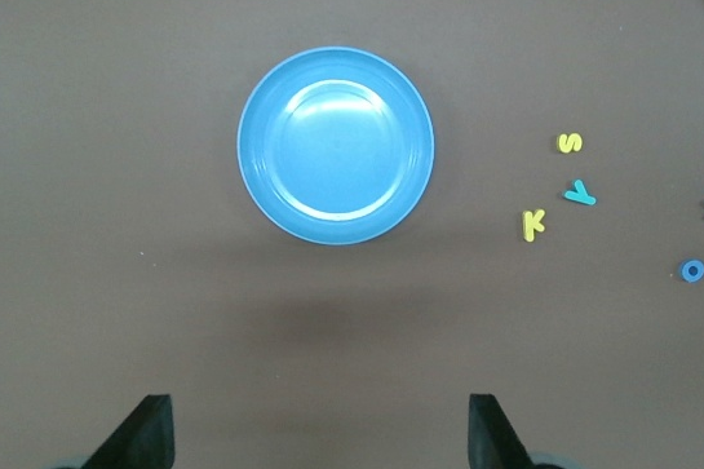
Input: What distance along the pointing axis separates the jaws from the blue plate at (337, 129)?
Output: 0.365 m.
